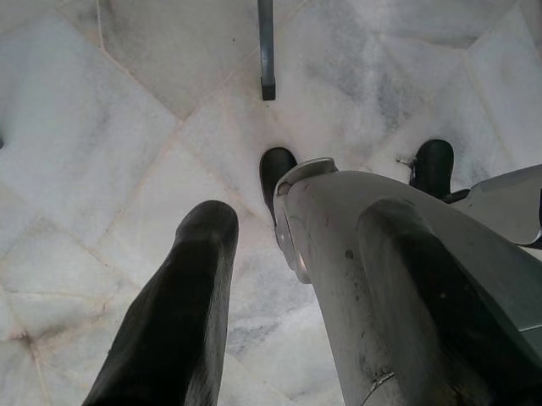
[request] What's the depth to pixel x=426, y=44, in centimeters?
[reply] Somewhere near 57.5 centimeters.
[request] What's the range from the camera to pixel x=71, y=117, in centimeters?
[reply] Roughly 56.3 centimeters.
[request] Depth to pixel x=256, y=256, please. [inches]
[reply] Depth: 24.7 inches.
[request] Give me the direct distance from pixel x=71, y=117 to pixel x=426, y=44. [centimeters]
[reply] I get 60.8 centimeters.
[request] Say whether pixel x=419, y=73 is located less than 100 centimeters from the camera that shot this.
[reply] yes
